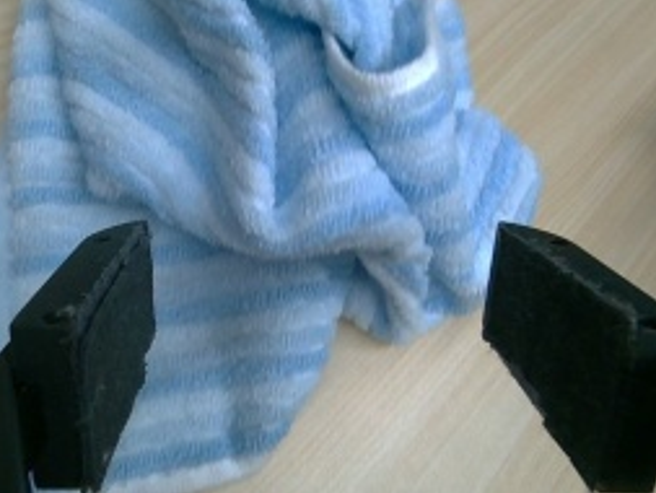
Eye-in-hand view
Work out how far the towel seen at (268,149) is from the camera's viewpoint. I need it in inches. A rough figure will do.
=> 5 inches
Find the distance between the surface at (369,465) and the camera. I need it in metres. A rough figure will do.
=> 0.18 metres
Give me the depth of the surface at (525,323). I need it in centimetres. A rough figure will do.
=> 9 centimetres
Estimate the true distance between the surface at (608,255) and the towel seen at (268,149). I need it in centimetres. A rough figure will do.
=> 19 centimetres
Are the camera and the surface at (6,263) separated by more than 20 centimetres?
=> No
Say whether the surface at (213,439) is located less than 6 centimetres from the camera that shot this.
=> No
